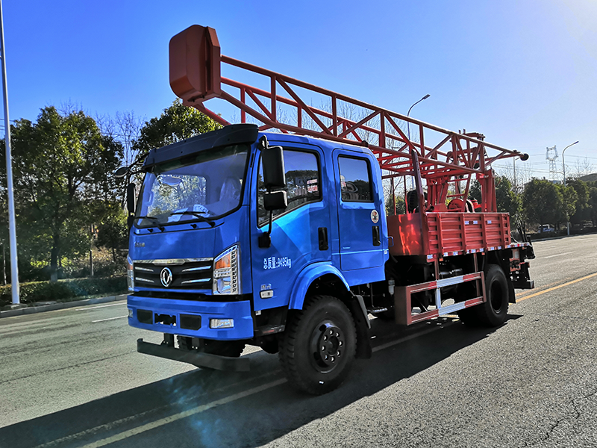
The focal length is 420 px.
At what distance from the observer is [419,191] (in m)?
5.71

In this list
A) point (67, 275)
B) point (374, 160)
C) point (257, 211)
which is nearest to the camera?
point (257, 211)

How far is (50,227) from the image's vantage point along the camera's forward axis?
1448cm

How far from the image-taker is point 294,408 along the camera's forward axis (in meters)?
3.83

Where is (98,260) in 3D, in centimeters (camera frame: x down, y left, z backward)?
(180, 994, -2083)

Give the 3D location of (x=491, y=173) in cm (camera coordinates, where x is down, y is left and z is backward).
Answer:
(-106, -406, -880)

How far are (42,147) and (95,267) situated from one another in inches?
277

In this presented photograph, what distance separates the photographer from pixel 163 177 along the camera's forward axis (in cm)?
460

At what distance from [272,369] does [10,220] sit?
11.2 meters

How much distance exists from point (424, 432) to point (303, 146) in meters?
2.87

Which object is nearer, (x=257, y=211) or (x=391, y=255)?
(x=257, y=211)

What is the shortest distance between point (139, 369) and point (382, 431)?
132 inches

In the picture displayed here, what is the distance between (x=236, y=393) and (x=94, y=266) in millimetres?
17681

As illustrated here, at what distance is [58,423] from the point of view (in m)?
3.75

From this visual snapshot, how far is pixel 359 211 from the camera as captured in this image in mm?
4891

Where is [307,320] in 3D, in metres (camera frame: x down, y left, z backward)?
(0.94, -0.08, -4.05)

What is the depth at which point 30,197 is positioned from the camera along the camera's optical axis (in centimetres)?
1461

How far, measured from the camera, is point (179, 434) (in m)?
3.40

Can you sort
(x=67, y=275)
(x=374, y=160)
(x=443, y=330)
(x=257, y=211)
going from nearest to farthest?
(x=257, y=211) < (x=374, y=160) < (x=443, y=330) < (x=67, y=275)

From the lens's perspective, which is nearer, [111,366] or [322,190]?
[322,190]

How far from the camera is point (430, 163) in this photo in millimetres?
7426

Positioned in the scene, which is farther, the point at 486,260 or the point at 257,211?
the point at 486,260

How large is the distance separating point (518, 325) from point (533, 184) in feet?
149
